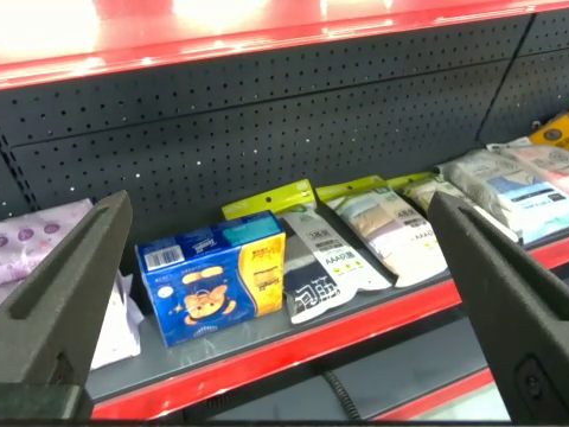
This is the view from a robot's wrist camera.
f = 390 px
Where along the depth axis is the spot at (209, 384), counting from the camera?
18.9 inches.

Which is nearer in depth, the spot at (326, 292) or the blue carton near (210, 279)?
The blue carton near (210, 279).

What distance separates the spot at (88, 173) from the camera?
21.0 inches.

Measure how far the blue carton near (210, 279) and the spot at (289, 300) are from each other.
5.2 inches.

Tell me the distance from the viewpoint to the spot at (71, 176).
20.7 inches.

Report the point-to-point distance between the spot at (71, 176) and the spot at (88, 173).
0.9 inches.

